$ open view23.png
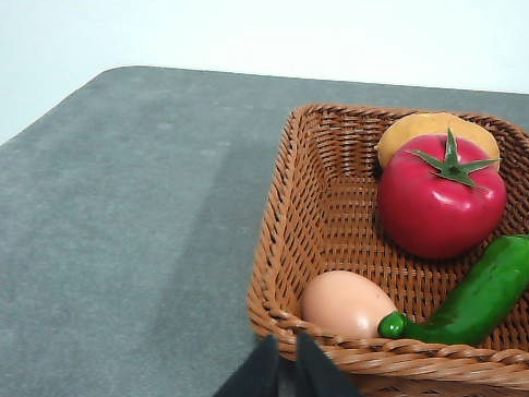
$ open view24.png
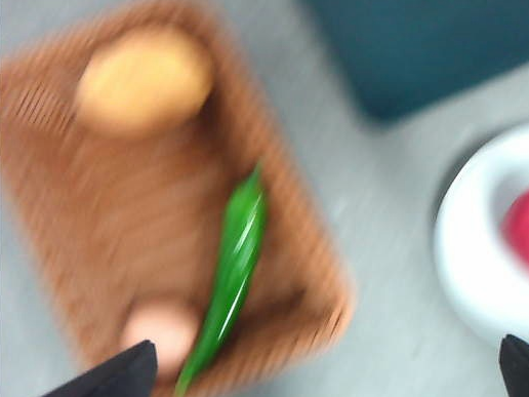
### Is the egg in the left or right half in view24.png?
Left

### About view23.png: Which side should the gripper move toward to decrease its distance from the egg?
Right

